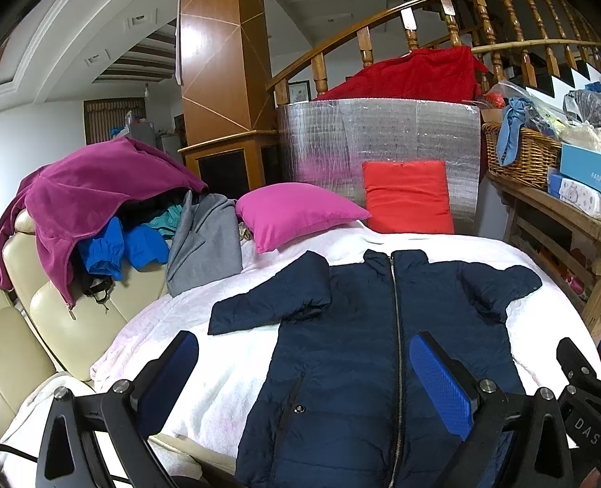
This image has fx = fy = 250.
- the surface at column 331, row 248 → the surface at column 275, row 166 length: 62.2 centimetres.
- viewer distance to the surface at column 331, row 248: 81.7 centimetres.
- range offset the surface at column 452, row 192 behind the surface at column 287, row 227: 32.1 centimetres.
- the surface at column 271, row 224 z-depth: 73.3 centimetres.
